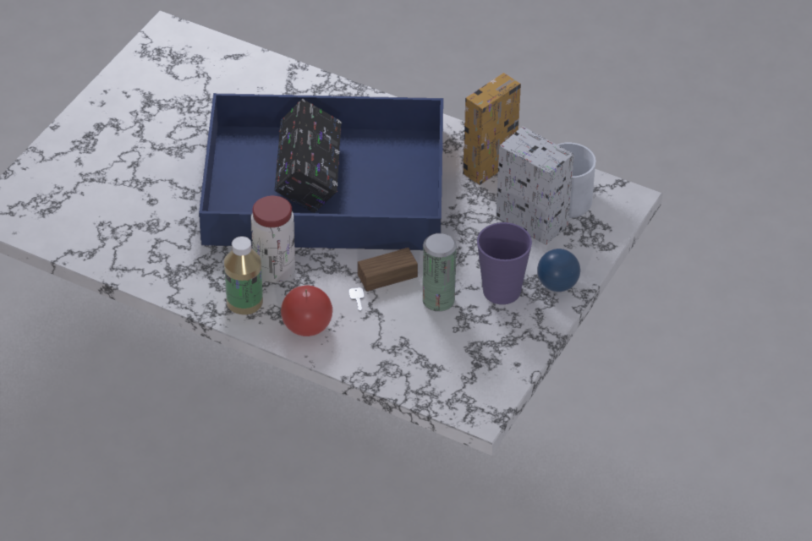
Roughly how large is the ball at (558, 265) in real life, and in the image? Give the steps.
Real size ~ 6.9 cm
Edge pixels: (558, 248), (558, 291)
Apparent size = 291 - 248 = 43 px
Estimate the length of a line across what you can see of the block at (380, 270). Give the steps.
Real size ~ 9.9 cm
Edge pixels: (358, 277), (416, 261)
Apparent size = sqrt((416 - 358)**2 + (277 - 261)**2) = 60 px
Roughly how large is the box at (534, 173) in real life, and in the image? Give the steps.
Real size ~ 17.5 cm
Edge pixels: (530, 234), (537, 134)
Apparent size = sqrt((537 - 530)**2 + (234 - 134)**2) = 100 px
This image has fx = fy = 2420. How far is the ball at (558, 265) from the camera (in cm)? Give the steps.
Depth = focal length * real size / apparent size = 2420 * 6.9 / 43 = 388.3 cm
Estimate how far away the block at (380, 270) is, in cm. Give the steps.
Depth = focal length * real size / apparent size = 2420 * 9.9 / 60 = 399.3 cm
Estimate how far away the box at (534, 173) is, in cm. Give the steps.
Depth = focal length * real size / apparent size = 2420 * 17.5 / 100 = 423.5 cm
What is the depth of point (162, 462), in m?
4.680
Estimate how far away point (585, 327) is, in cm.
494.2
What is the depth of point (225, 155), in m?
4.195
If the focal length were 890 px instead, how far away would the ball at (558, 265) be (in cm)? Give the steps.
Depth = focal length * real size / apparent size = 890 * 6.9 / 43 = 142.8 cm
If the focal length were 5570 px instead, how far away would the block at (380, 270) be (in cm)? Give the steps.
Depth = focal length * real size / apparent size = 5570 * 9.9 / 60 = 919.0 cm
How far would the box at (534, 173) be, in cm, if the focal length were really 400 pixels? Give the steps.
Depth = focal length * real size / apparent size = 400 * 17.5 / 100 = 70.0 cm
